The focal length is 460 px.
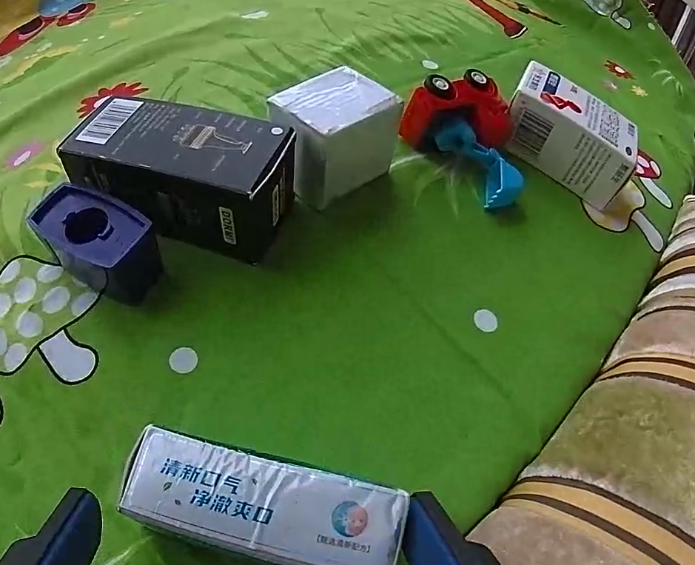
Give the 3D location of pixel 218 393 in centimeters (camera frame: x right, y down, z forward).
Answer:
(-4.2, 3.6, 14.2)

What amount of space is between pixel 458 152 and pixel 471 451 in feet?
0.437

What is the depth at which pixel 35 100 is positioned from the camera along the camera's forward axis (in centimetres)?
22.3

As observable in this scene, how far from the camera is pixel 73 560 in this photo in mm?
72

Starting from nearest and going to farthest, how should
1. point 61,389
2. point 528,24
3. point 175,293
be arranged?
point 61,389, point 175,293, point 528,24

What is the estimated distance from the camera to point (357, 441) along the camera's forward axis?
140 mm

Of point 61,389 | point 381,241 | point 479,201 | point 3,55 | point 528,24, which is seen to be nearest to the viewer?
point 61,389

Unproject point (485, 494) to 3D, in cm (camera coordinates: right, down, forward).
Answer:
(4.9, 6.7, 13.6)

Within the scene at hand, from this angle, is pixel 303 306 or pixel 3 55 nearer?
pixel 303 306

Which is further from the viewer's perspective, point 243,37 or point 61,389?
point 243,37

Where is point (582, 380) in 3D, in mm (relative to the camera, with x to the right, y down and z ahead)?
(97, 34, 164)

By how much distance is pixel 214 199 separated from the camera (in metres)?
0.144

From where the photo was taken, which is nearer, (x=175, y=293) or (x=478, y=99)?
(x=175, y=293)

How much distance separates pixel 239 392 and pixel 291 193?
0.263 feet

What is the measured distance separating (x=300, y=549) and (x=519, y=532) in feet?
0.211

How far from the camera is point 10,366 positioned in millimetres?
133

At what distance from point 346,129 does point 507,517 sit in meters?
0.138

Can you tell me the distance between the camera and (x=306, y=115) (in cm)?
16.0

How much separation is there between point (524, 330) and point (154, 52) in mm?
265

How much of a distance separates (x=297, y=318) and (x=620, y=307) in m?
0.149

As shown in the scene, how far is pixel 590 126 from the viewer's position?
0.623 ft

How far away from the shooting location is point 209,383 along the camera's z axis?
5.63 inches

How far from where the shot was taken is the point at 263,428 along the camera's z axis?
13.8 cm
